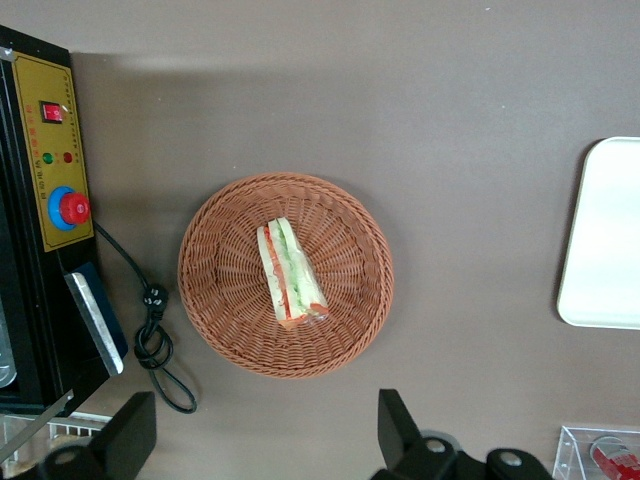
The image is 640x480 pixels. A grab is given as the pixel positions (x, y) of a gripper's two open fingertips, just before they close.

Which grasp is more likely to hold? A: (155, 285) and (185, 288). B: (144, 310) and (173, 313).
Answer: B

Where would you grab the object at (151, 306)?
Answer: [[142, 309], [179, 334]]

